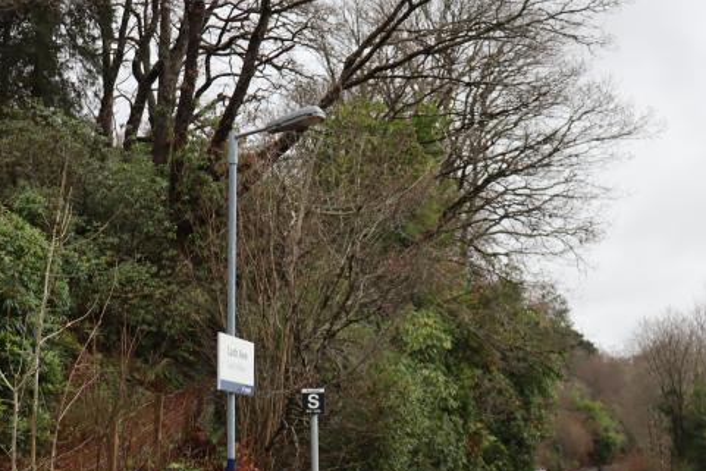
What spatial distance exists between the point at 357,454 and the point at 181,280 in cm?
446

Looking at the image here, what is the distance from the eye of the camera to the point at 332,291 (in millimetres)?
13130

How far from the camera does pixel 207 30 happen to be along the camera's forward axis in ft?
65.7

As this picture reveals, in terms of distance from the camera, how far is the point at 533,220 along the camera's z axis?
2496cm

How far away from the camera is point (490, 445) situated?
2564 centimetres

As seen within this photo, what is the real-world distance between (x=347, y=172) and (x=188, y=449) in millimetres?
6497

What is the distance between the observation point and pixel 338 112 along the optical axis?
17.8 metres

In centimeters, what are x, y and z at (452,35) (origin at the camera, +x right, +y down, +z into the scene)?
(219, -436, 1842)

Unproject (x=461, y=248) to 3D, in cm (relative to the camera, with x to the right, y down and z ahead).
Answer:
(305, 38, 2308)

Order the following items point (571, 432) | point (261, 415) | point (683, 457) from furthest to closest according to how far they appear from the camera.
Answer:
1. point (571, 432)
2. point (683, 457)
3. point (261, 415)

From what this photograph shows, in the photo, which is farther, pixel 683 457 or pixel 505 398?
pixel 683 457

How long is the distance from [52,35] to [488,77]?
1195 centimetres

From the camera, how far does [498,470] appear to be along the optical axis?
86.5 feet

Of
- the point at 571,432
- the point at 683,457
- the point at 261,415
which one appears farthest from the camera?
the point at 571,432

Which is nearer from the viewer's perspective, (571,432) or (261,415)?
(261,415)

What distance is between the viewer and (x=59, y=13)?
21583 mm

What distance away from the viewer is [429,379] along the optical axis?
18.3 metres

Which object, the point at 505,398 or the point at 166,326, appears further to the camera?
the point at 505,398

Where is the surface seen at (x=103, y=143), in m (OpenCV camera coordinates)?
(-5.76, -2.12, 19.05)

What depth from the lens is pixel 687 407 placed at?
38317 mm

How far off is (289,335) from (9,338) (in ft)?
13.5

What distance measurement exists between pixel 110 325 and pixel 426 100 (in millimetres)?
12761

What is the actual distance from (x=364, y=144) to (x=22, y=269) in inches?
301
